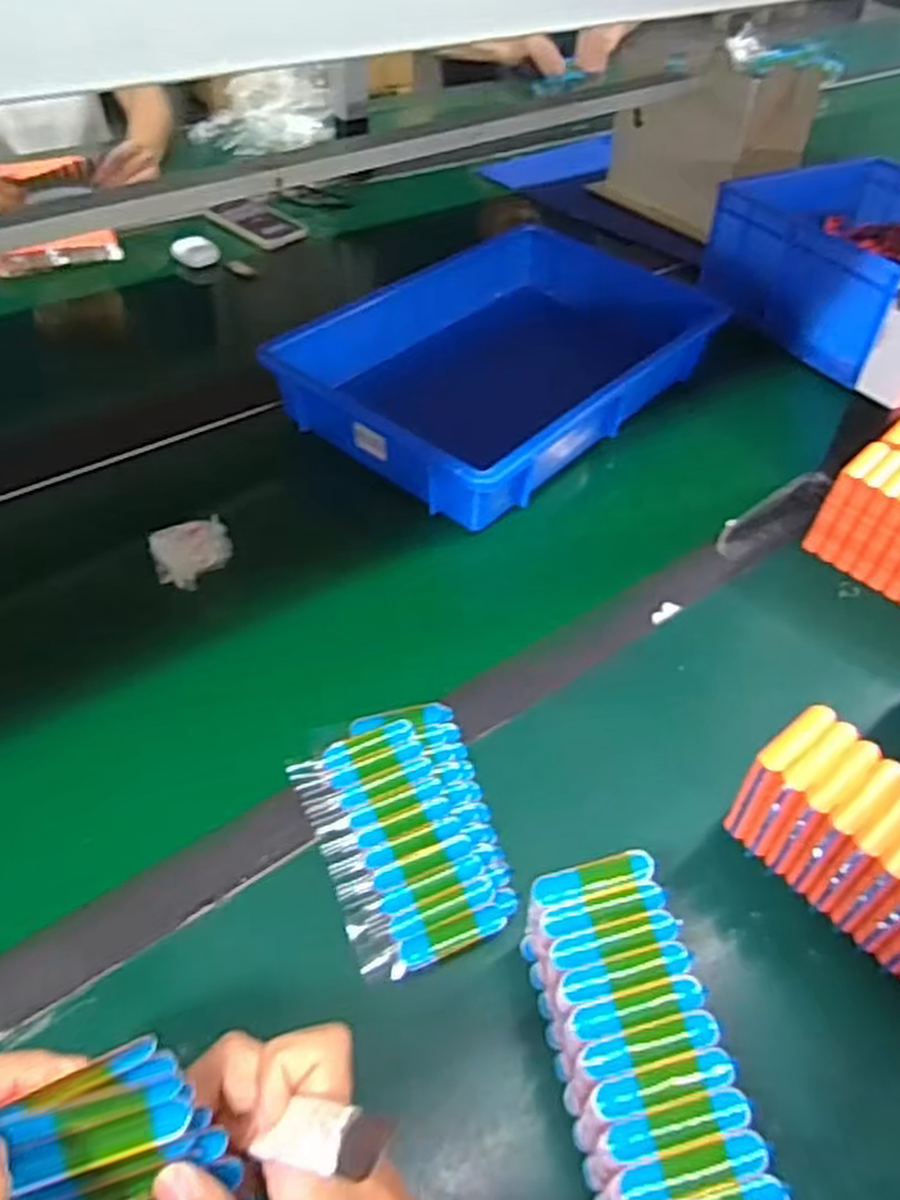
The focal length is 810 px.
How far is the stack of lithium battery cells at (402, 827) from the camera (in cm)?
50.9
